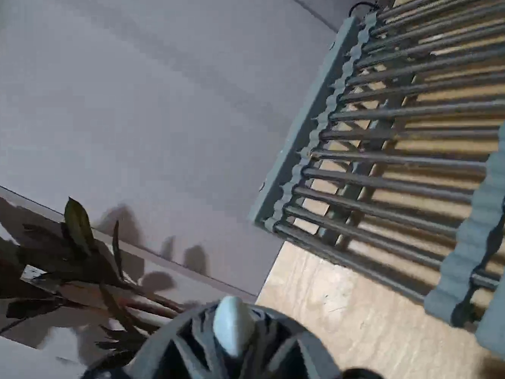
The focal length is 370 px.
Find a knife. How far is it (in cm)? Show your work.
Location: (233, 323)
Edges: (213, 318), (251, 335)
Apparent size = √((251 - 213)² + (335 - 318)²) = 42 px
Physical size ≈ 1.2 cm
Depth = focal length · physical size / apparent size = 370 · 1.2 / 42 = 10.6 cm
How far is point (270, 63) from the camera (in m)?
1.592
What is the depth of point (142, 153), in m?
1.612
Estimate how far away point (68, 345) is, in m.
1.395
